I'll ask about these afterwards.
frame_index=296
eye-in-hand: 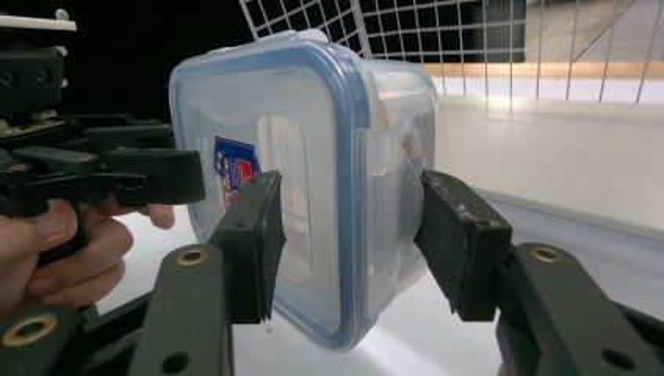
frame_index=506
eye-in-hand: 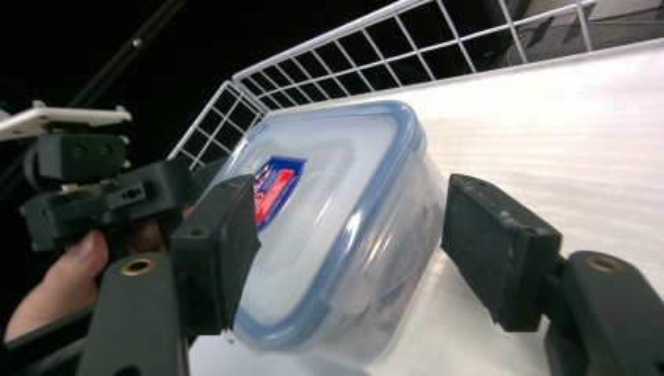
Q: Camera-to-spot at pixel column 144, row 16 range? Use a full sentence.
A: The estimated depth of the spot at pixel column 144, row 16 from the camera is 1.027 meters.
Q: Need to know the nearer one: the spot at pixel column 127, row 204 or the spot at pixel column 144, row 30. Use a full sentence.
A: Comparing how far the spot at pixel column 127, row 204 and the spot at pixel column 144, row 30 are from the camera, the nearer is the spot at pixel column 127, row 204.
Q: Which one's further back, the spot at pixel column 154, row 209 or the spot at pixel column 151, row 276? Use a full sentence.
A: Of the two, the spot at pixel column 154, row 209 and the spot at pixel column 151, row 276, the farther is the spot at pixel column 154, row 209.
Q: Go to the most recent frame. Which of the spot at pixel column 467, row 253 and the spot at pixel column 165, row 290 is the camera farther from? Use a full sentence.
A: Depth comparison of the spot at pixel column 467, row 253 and the spot at pixel column 165, row 290: the farther is the spot at pixel column 467, row 253.
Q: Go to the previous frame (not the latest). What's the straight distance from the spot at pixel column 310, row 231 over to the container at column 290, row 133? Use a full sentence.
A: Going straight from the spot at pixel column 310, row 231 to the container at column 290, row 133 covers 0.029 meters.
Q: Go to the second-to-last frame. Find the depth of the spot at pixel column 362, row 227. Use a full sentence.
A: The camera's distance to the spot at pixel column 362, row 227 comes out to 0.090 meters.
